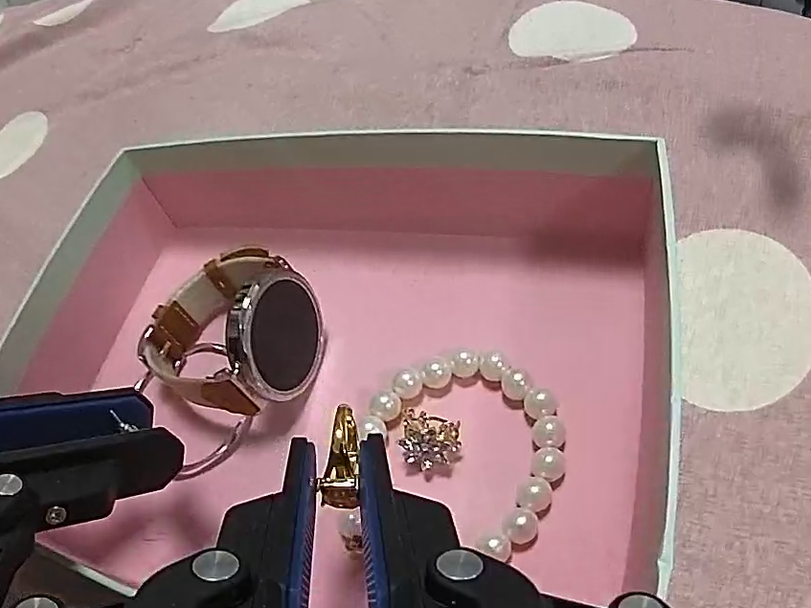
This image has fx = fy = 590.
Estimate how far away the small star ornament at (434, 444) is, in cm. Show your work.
Actual size ≈ 1.8 cm
Edge pixels: (400, 434), (460, 453)
Apparent size = sqrt((460 - 400)^2 + (453 - 434)^2) = 63 px
Distance from the camera = focal length * actual size / apparent size = 590 * 1.8 / 63 = 16.9 cm
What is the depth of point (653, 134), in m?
0.20
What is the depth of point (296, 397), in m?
0.19
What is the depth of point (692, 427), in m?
0.14
